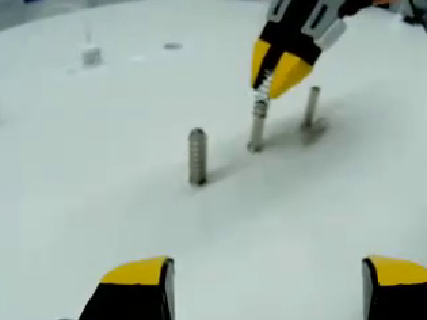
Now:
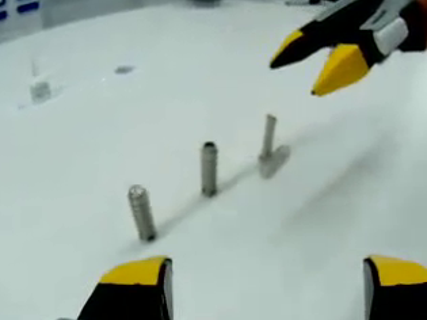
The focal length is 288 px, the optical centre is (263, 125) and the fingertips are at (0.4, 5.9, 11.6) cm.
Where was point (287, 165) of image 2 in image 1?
[325, 134]
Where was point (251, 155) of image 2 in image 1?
[293, 122]
